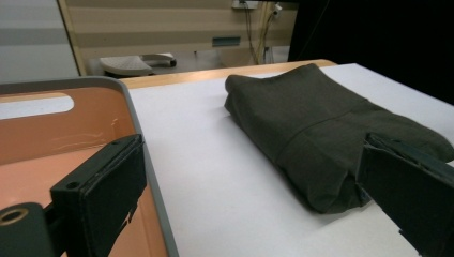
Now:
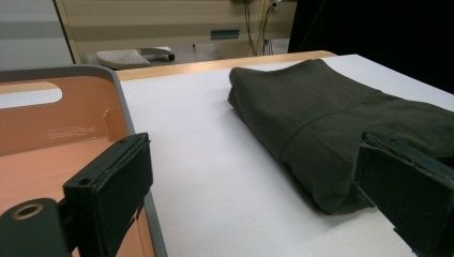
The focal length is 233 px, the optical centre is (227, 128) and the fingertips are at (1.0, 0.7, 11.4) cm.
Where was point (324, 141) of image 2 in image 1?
[319, 147]
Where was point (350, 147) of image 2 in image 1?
[342, 153]
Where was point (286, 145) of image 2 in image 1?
[282, 150]
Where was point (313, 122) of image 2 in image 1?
[307, 128]
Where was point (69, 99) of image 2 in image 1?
[79, 108]
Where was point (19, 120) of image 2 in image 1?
[32, 129]
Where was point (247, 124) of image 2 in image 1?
[245, 131]
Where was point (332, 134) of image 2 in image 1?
[325, 140]
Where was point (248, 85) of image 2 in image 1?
[245, 92]
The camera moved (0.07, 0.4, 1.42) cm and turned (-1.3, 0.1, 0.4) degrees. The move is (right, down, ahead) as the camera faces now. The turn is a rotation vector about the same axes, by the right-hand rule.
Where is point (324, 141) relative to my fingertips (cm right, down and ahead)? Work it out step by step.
Match in image 1: (319, 147)
Lens distortion: small
Corrected for the turn = (319, 147) rotated by (1.3, -0.1, -0.4) degrees = (318, 141)
Shift in x = 318 − 324 = -6 px, too small to triangulate
Depth ≈ 21.7 cm
Right of the camera = (x − centre x) × depth ÷ focal length = (324 − 227) × 21.7 ÷ 233 = 9.0 cm
Down from the camera = (y − centre y) × depth ÷ focal length = (141 − 128) × 21.7 ÷ 233 = 1.2 cm
From the fingertips = (right, down, depth) − fingertips = (9.0, 1.2, 21.7) − (1.0, 0.7, 11.4) = (8.0, 0.5, 10.3) cm
Between the fingers? no
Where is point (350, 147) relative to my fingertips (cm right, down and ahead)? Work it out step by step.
Match in image 1: (342, 153)
Lens distortion: small
Corrected for the turn = (342, 153) rotated by (1.3, -0.1, -0.4) degrees = (341, 147)
Shift in x = 341 − 350 = -9 px, too small to triangulate
Depth ≈ 21.1 cm
Right of the camera = (x − centre x) × depth ÷ focal length = (350 − 227) × 21.1 ÷ 233 = 11.1 cm
Down from the camera = (y − centre y) × depth ÷ focal length = (147 − 128) × 21.1 ÷ 233 = 1.7 cm
From the fingertips = (right, down, depth) − fingertips = (11.1, 1.7, 21.1) − (1.0, 0.7, 11.4) = (10.1, 1.0, 9.7) cm
Between the fingers? no
